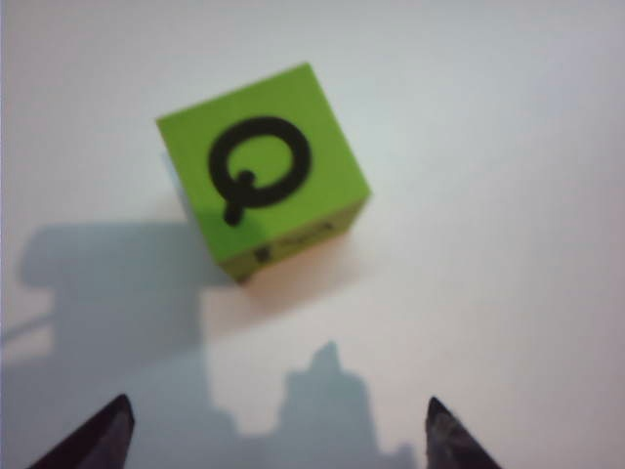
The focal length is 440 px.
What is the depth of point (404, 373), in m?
0.175
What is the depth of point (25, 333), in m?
0.169
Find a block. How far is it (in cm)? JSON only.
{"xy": [274, 183], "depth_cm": 13.4}
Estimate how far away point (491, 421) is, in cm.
17.4
